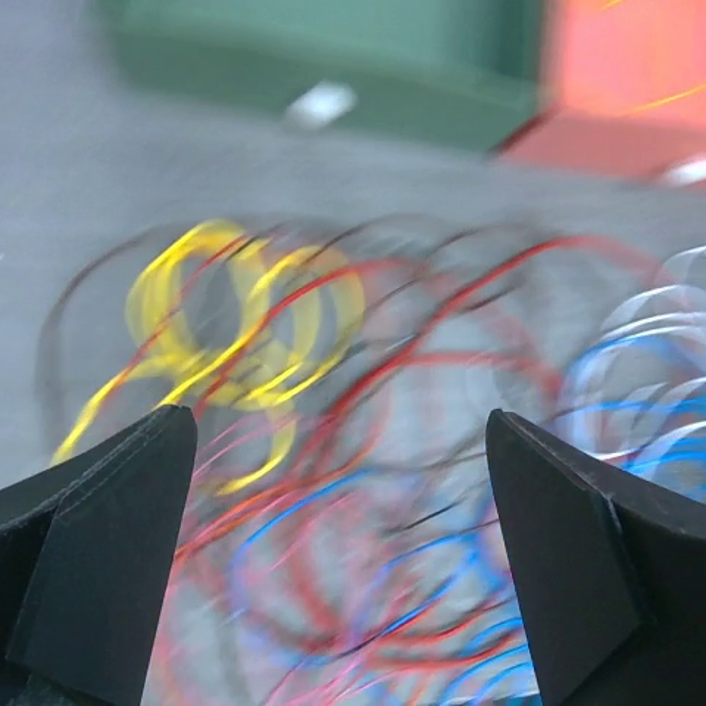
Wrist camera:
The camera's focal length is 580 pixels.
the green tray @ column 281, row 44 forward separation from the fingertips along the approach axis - 15cm.
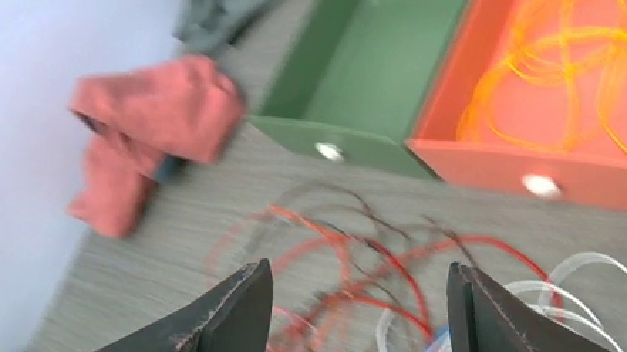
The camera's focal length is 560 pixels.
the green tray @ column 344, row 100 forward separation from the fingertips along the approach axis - 35cm.
